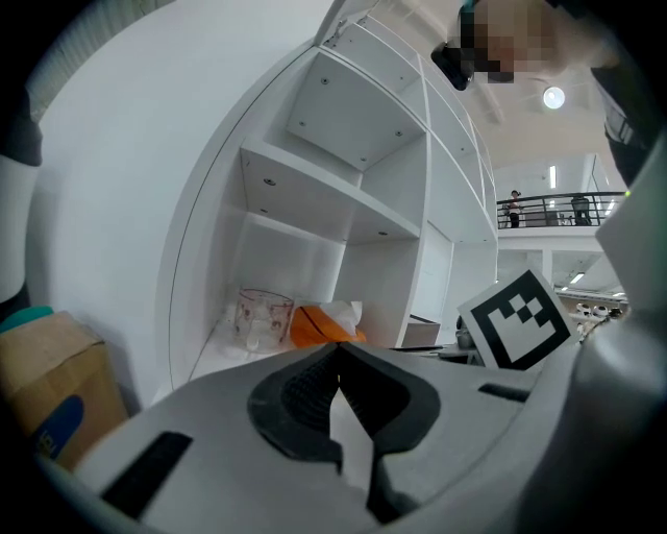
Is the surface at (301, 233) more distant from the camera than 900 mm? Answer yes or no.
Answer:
No
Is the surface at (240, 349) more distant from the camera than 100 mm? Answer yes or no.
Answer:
Yes
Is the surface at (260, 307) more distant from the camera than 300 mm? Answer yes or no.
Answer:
No
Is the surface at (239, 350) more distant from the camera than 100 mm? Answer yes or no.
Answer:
Yes
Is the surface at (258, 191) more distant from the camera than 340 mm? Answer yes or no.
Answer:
No
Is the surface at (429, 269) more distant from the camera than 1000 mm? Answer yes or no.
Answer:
No
